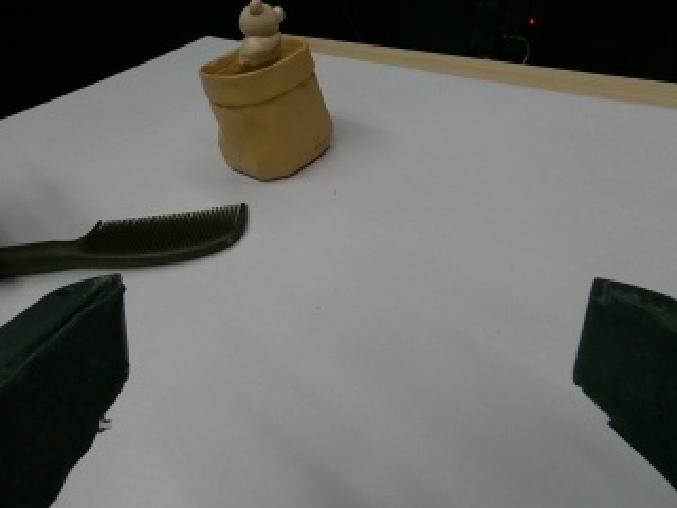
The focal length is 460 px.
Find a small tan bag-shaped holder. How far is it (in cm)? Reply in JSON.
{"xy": [269, 109], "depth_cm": 29.5}
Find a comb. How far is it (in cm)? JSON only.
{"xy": [166, 238], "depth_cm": 28.9}
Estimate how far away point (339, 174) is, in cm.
32.1
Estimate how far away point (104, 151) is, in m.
0.422
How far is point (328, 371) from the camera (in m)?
0.200
